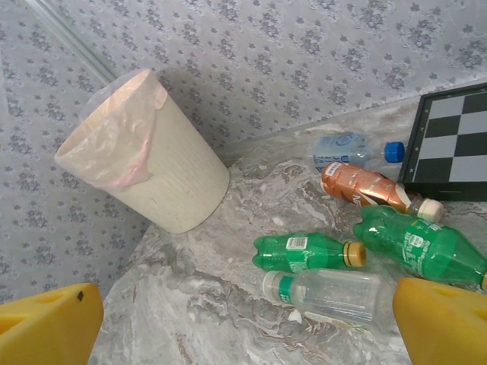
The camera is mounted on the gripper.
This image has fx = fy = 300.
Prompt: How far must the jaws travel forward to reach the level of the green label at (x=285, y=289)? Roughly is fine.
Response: 22 centimetres ahead.

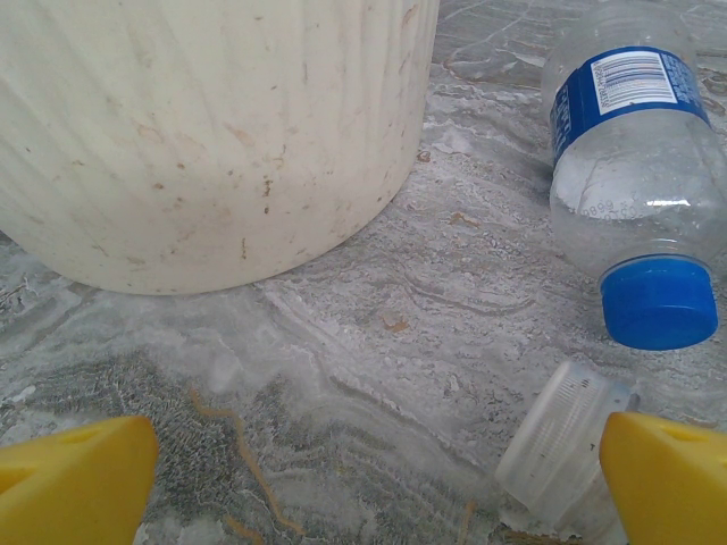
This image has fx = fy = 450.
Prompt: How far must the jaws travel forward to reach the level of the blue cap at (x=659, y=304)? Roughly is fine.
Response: 5 centimetres ahead.

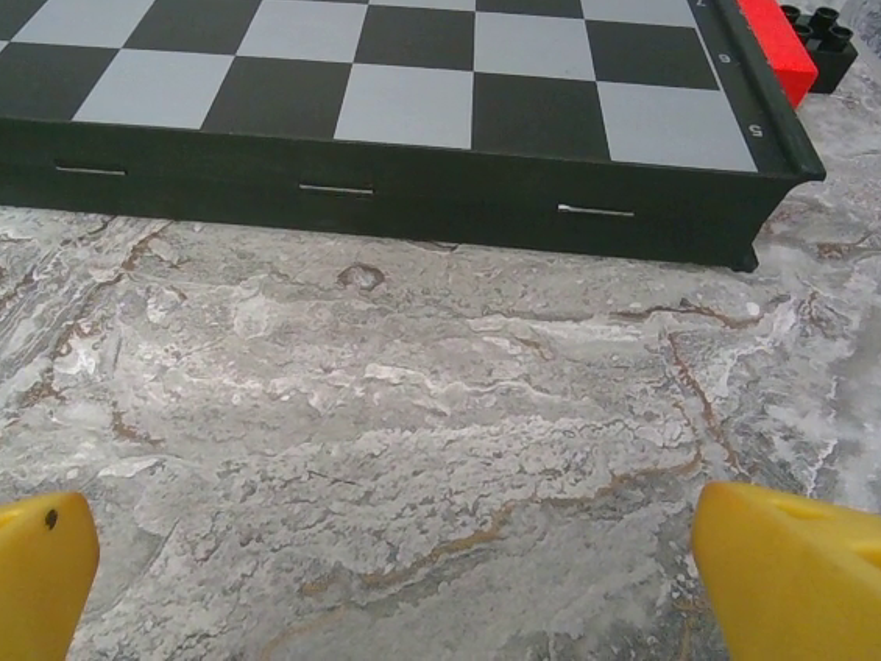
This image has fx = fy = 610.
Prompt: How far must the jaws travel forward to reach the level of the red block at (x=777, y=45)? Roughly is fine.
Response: 18 centimetres ahead.

